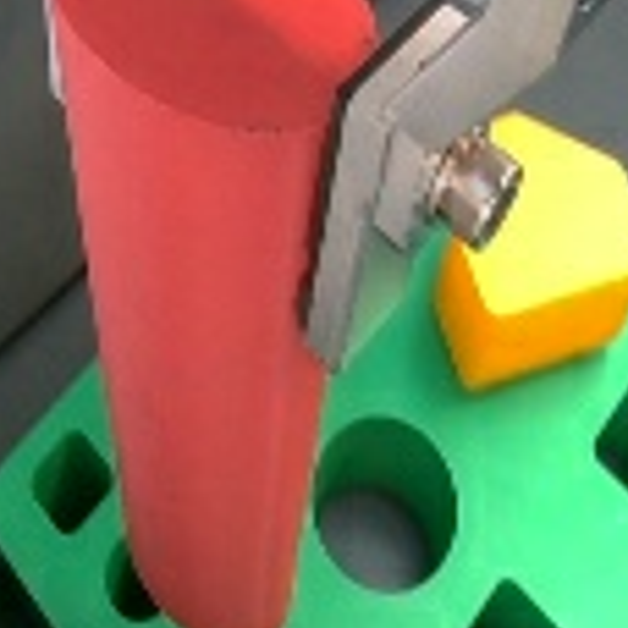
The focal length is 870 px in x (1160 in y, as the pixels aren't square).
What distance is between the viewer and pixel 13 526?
31.1 cm

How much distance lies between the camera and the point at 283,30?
128mm

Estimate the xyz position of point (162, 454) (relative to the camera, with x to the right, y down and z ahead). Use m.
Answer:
(-0.031, 0.021, 0.173)

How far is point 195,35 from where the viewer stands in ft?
0.411

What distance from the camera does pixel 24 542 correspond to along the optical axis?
308mm

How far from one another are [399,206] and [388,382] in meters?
0.230

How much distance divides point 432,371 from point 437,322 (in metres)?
0.016

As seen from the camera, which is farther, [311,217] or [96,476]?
[96,476]

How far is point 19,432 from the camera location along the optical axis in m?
0.380

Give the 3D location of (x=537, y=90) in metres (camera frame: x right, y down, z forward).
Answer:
(0.113, -0.087, 0.479)

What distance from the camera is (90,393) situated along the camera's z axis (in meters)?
0.336

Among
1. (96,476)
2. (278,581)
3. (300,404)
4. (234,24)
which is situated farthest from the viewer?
(96,476)

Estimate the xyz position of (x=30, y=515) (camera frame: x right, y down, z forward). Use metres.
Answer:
(-0.107, 0.057, 0.313)

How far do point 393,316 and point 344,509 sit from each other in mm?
66

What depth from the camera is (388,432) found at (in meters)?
0.346

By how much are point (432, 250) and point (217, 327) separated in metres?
0.237

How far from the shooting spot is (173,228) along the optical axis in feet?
0.420

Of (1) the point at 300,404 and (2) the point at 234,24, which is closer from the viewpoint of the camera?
(2) the point at 234,24

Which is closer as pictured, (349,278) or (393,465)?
(349,278)

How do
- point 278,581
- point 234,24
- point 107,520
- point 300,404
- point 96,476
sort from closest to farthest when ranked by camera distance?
point 234,24, point 300,404, point 278,581, point 107,520, point 96,476

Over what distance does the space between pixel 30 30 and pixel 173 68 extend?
293 millimetres

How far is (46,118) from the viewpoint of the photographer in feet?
1.287

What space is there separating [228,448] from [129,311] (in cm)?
3.1
